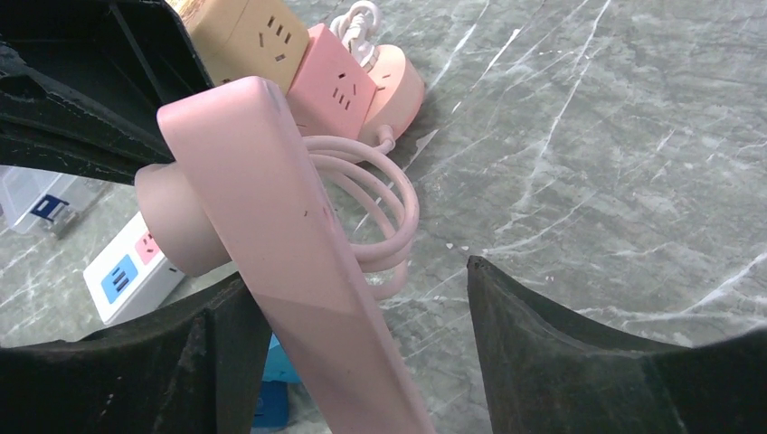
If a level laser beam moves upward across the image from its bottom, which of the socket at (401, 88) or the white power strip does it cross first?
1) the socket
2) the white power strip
2
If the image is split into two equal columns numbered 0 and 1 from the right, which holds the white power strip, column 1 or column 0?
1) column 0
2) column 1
2
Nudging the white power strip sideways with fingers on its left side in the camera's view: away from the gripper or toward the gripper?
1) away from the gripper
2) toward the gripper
2
